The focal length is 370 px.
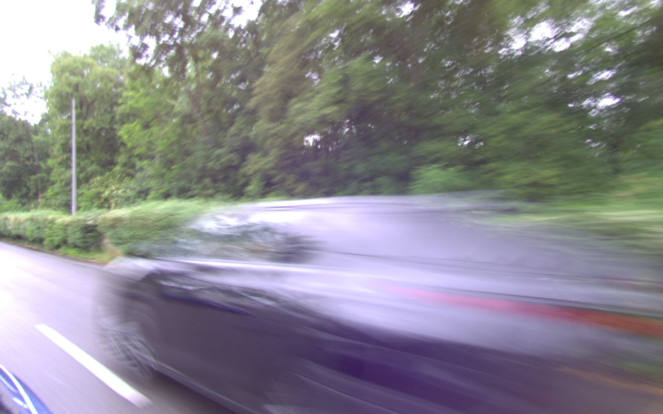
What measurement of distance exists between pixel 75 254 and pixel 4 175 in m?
40.1

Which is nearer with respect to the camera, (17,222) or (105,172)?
(17,222)

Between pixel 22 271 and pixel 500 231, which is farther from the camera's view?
pixel 22 271

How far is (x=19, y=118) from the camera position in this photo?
46078 mm

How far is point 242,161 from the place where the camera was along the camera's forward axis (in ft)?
68.8

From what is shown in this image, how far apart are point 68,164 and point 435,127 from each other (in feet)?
108

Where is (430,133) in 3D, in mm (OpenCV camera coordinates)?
(3862, -2786, 14809)

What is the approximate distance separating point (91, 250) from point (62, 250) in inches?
118

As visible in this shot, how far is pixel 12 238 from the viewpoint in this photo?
2224cm

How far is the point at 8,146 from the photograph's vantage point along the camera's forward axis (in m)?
44.9

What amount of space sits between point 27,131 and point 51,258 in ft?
131

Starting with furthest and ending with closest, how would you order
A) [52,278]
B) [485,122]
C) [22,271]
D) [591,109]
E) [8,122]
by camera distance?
[8,122]
[591,109]
[485,122]
[22,271]
[52,278]

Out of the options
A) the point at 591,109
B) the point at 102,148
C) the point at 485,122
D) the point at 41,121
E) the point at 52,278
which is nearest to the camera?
the point at 52,278

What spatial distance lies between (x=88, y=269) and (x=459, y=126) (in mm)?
12929

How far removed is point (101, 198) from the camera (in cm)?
2906

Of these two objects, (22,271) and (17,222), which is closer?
(22,271)

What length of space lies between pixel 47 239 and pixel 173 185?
21.3ft

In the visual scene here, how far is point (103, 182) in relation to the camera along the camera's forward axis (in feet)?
98.9

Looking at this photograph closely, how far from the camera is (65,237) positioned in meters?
14.7

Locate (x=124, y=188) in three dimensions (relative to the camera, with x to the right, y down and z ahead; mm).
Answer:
(-14312, -1234, 25531)

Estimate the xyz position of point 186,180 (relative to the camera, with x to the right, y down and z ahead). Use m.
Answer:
(-8.55, -1.52, 21.81)

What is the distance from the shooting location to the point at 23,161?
43.9 metres

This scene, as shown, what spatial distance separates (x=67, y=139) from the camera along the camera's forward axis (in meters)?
31.9
